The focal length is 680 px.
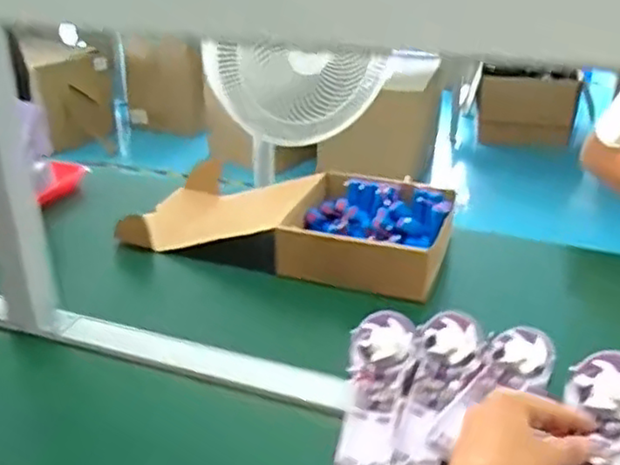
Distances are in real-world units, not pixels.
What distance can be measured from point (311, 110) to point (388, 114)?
1542 mm

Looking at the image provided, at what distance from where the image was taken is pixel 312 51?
1131mm

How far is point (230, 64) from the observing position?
110.2 centimetres

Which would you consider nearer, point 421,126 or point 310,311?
point 310,311

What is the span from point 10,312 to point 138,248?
0.19 metres

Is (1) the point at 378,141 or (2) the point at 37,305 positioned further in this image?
(1) the point at 378,141

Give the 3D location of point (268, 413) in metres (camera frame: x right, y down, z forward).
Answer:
(-0.055, 0.236, 0.885)

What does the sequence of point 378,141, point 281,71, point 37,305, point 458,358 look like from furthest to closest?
point 378,141, point 281,71, point 37,305, point 458,358

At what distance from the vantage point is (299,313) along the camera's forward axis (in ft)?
3.29

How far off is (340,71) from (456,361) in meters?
0.66

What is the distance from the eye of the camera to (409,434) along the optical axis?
601mm

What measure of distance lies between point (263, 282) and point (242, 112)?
0.34 meters

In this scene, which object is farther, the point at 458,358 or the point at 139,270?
the point at 139,270

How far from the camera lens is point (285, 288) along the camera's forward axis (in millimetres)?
988

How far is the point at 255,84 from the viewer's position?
44.81 inches

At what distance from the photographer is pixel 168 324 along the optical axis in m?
0.94

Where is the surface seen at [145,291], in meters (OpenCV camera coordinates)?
(-0.226, 0.081, 0.923)

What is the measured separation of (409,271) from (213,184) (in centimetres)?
37.1

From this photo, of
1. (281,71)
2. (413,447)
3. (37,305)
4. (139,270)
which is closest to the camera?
(413,447)

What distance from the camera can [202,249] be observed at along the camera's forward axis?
2.753 feet

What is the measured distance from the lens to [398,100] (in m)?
2.67

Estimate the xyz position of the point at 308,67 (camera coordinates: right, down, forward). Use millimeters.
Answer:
(-3, -280, 1145)

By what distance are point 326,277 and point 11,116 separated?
1.352 ft
